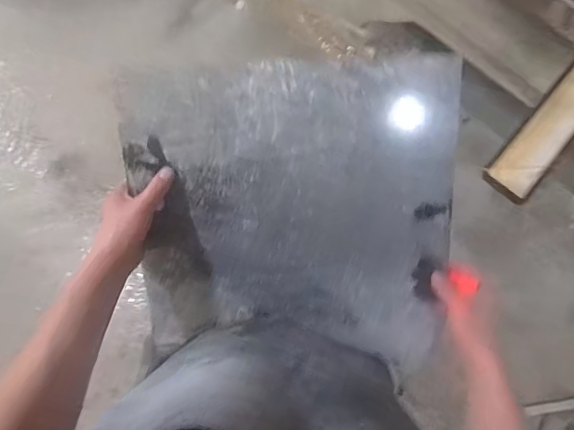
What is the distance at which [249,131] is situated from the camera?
541 millimetres

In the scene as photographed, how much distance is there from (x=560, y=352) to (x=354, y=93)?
1.287 m

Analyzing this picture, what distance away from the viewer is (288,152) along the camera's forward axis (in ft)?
1.789

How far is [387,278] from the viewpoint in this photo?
58.9cm

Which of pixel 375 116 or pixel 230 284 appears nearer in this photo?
pixel 375 116

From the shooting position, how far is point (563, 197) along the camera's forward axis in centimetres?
146.2

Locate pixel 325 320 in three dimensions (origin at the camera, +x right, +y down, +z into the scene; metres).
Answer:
(0.055, 0.150, 0.609)

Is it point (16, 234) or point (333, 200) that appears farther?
point (16, 234)

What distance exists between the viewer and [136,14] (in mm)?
1737

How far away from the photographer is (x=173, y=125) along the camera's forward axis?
546mm

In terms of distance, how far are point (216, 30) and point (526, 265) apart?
147.1 centimetres

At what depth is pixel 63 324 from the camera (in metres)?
0.470

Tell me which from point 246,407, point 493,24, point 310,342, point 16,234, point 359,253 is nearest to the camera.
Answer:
point 246,407

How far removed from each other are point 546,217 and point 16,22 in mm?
2152

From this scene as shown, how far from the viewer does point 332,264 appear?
58.4cm

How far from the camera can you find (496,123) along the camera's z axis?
1408 millimetres

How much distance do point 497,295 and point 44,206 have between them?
165.9 centimetres

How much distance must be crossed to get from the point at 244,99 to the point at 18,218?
4.682 feet

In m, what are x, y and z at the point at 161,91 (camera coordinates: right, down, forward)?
(-0.150, -0.149, 0.535)

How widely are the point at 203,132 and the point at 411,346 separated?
0.411m

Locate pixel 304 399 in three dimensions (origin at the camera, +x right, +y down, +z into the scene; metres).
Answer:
(0.014, 0.143, 0.336)

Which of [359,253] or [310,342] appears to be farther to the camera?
[359,253]

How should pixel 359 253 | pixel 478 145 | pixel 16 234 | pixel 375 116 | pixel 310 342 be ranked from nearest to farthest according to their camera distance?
pixel 310 342, pixel 375 116, pixel 359 253, pixel 478 145, pixel 16 234
